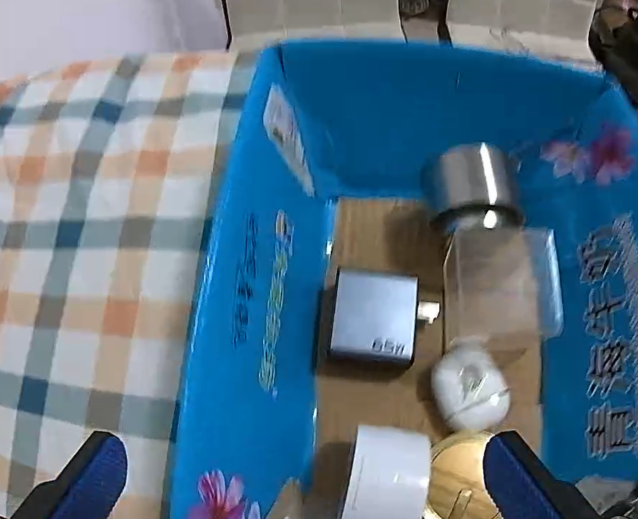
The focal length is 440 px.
Question: Looking at this photo, what's the depth of the surface at (252, 366), in centimeters? Number only.
Answer: 21.6

Question: Looking at this photo, what's the depth of the surface at (242, 221), in centimeters? Number only.
Answer: 22.3

Question: Looking at this photo, what's the depth of the surface at (299, 216), in centimeters? Number only.
Answer: 28.4

Question: Looking at this photo, what's the depth of the surface at (266, 29), in centimeters? Number only.
Answer: 93.4

Question: Looking at this photo, what's the depth of the surface at (167, 411), in centimeters? Number only.
Answer: 27.7

Question: Looking at this photo, what's the depth of the surface at (45, 198), in centimeters? Number only.
Answer: 36.4

Question: Can you tell how far the surface at (306, 410) is from the camera, in centimeters? Number only.
Answer: 26.2

